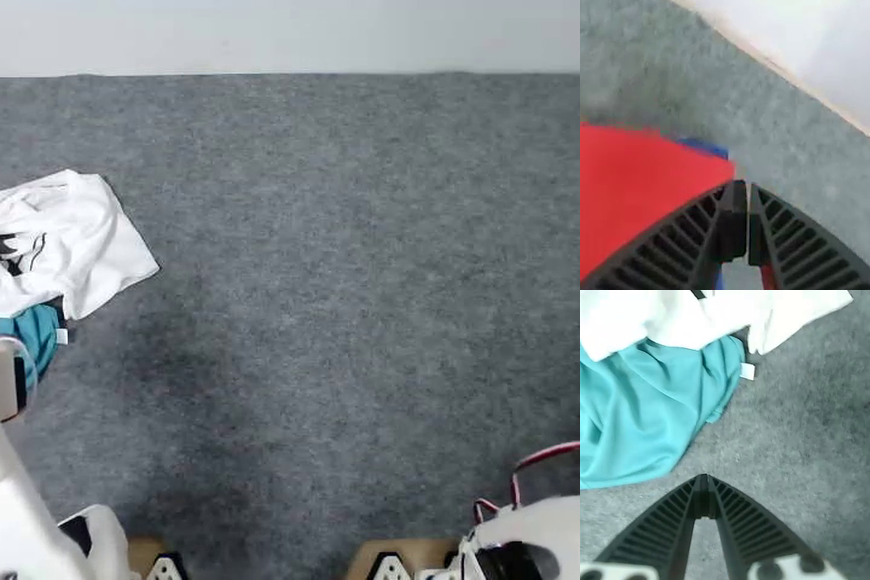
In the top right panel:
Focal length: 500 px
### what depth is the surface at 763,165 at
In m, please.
0.391 m.

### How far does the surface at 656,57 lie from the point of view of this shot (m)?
0.420 m.

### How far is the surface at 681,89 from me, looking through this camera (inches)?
16.2 in.

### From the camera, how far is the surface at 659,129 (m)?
0.394 m.

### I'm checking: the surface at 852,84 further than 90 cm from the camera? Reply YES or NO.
NO.

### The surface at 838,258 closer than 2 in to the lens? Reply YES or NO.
NO.

